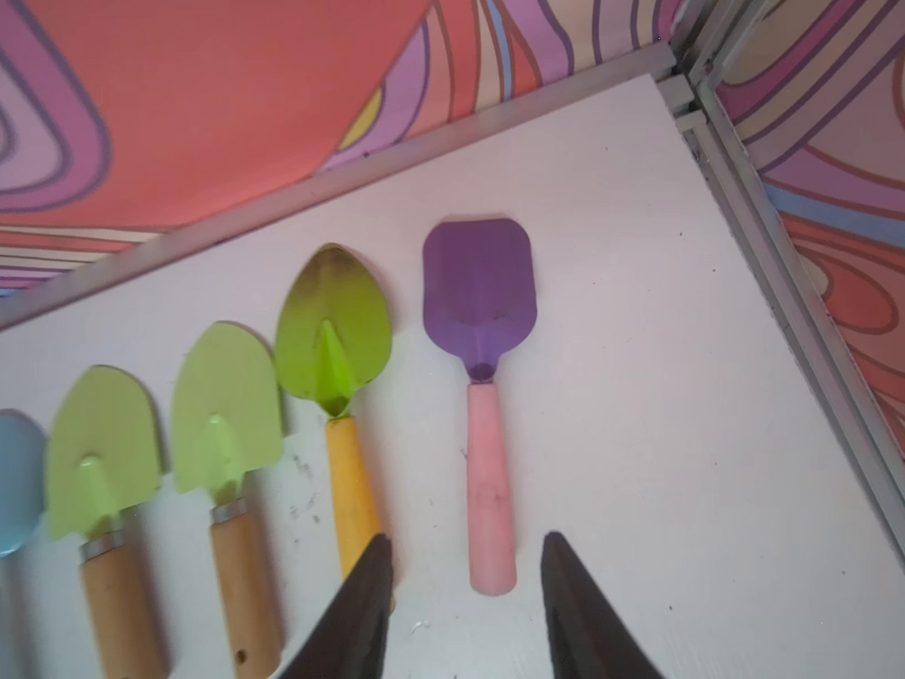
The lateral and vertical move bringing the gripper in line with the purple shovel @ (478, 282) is 4 millimetres right and 16 millimetres up.
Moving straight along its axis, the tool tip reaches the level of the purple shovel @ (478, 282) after 151 millimetres.
